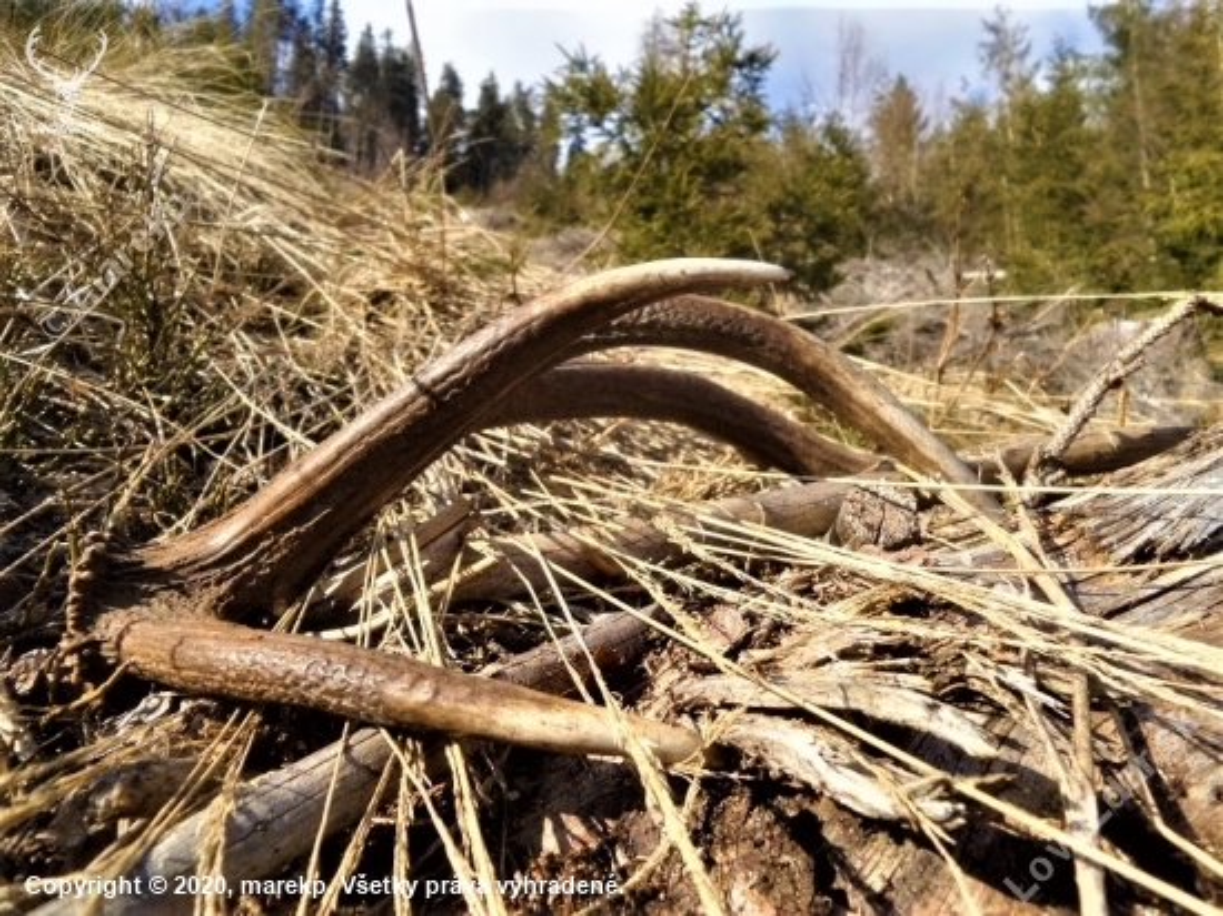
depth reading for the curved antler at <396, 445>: 557 millimetres
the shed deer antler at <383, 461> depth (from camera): 557 millimetres
